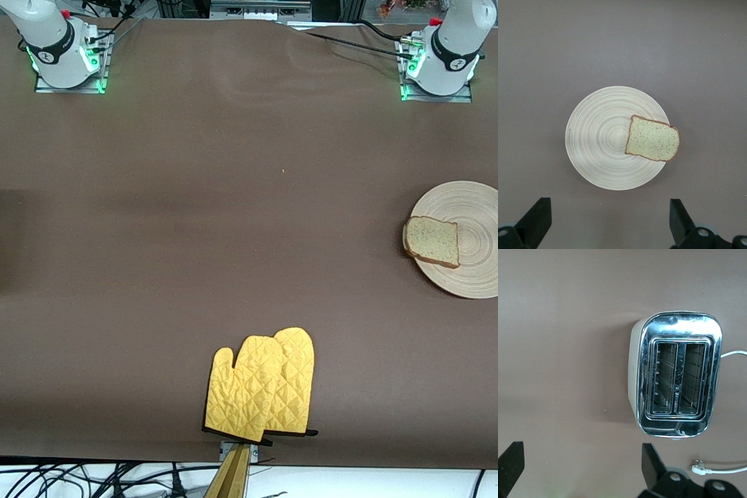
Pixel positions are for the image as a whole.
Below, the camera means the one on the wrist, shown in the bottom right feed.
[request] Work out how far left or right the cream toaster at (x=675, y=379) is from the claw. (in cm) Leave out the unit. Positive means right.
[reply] 16.0
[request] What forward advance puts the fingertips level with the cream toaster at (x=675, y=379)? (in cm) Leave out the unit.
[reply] 21.9
